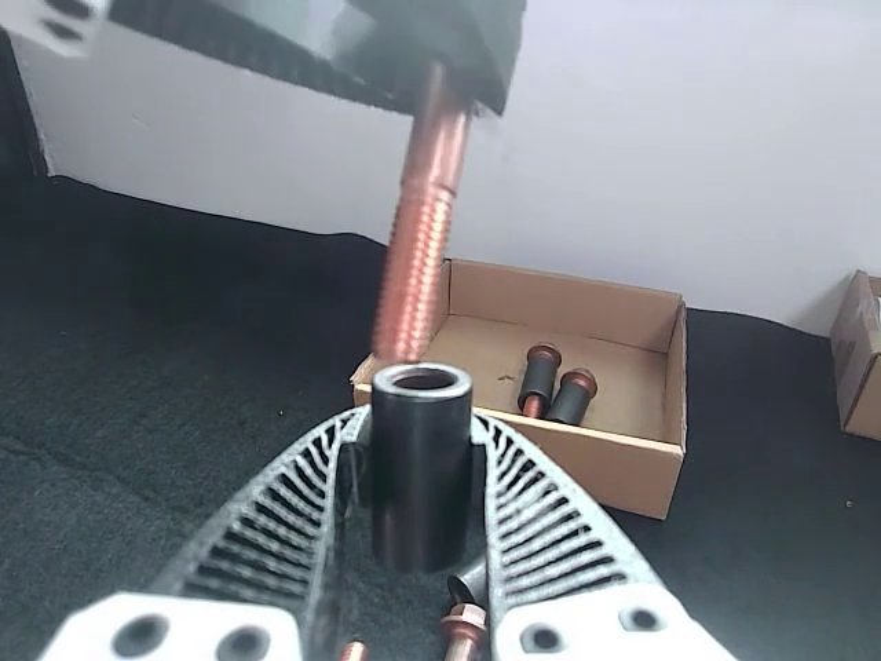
Prompt: I'm curious how wide the dark cylindrical metal sleeve @ (420, 402) is.
Response: 20 mm.

Prompt: How far does the dark cylindrical metal sleeve @ (420, 402) extend at its longest?
Response: 40 mm.

Prompt: What's the camera's distance to the dark cylindrical metal sleeve @ (420, 402)?
Response: 114 mm.

